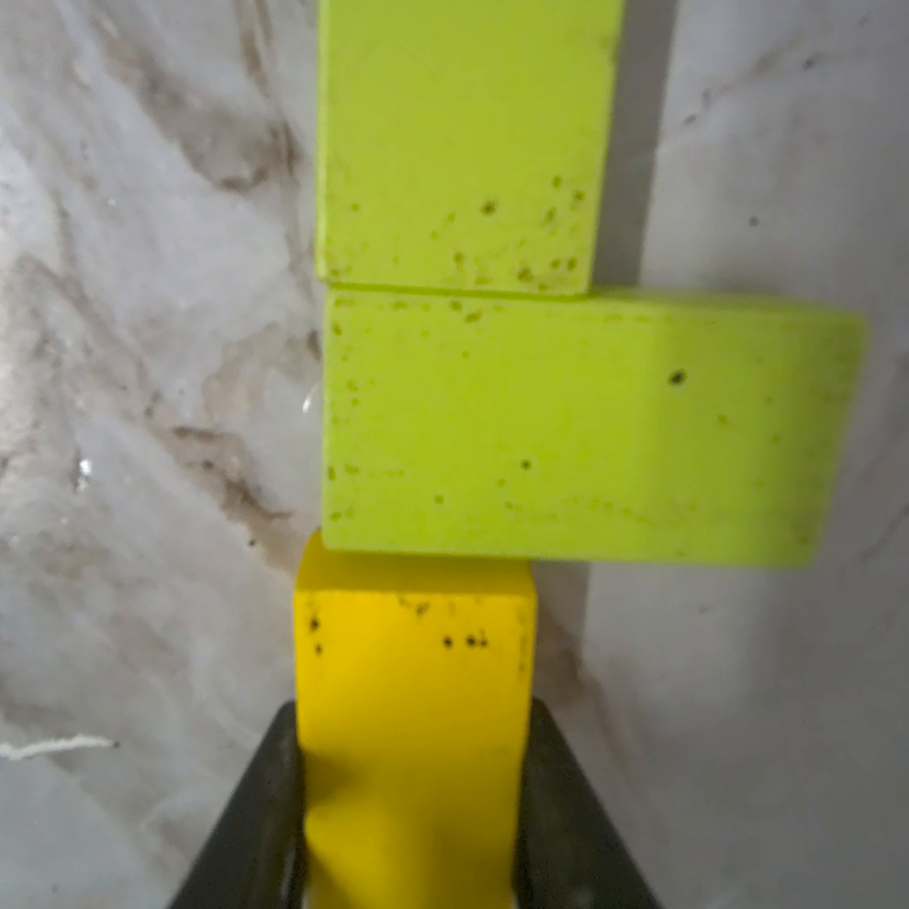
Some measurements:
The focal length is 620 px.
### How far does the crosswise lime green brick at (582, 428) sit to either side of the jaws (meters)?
0.018 m to the right.

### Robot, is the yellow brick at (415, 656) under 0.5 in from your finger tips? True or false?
False.

